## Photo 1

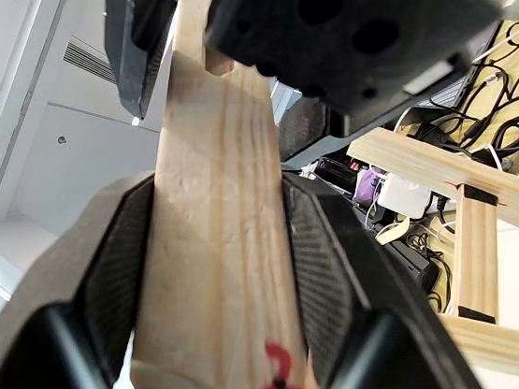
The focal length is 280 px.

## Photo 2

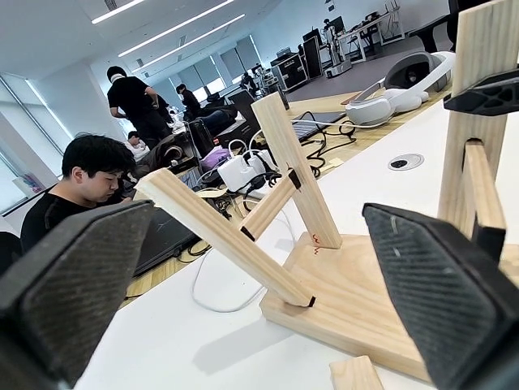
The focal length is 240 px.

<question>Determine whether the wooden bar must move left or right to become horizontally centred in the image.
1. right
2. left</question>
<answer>1</answer>
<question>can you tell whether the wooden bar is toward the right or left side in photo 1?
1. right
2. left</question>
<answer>1</answer>
